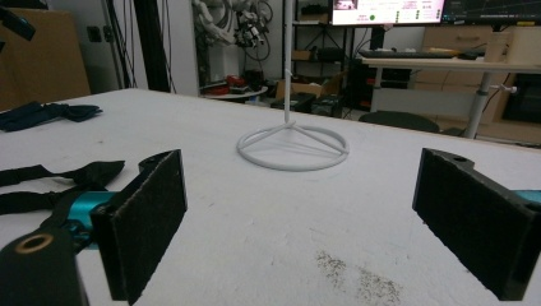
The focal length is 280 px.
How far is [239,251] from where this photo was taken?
183 mm

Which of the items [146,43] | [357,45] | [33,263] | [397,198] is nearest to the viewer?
[33,263]

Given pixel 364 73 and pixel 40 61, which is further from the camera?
pixel 364 73

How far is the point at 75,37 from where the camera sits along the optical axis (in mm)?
1775

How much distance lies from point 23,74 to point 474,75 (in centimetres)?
292.2

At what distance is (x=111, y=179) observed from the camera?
26.0 cm

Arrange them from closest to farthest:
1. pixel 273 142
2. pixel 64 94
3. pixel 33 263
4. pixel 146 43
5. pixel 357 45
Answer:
pixel 33 263 → pixel 273 142 → pixel 146 43 → pixel 64 94 → pixel 357 45

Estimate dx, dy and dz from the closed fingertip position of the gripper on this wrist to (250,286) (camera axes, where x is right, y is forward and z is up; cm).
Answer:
(-2.0, 4.6, -7.0)

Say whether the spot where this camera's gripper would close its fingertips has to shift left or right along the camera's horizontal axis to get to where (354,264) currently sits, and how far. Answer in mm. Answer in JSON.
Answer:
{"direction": "right", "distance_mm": 43}

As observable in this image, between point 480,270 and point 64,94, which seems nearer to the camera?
point 480,270

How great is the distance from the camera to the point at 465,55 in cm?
135.1

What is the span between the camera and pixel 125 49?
1422 millimetres

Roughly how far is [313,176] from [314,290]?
13.2 cm

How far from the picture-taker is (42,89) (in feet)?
5.498

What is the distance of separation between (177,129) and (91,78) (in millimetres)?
2340

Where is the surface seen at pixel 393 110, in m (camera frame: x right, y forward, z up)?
(0.789, 1.778, 0.270)

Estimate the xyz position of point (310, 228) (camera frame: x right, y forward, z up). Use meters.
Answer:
(0.029, 0.203, -0.056)

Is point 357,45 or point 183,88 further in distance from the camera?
point 357,45

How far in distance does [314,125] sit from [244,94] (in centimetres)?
268.8

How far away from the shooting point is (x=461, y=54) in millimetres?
1366

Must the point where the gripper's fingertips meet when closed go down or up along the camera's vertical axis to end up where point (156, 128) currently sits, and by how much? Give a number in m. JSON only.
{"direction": "up", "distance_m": 0.042}

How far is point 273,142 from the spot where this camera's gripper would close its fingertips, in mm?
249

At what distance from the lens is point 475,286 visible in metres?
0.157

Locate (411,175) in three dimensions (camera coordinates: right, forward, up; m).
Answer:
(0.141, 0.277, -0.023)

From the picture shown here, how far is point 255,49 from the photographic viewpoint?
11.570 ft

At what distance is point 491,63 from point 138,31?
1.714m

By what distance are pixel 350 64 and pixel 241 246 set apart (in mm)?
2993
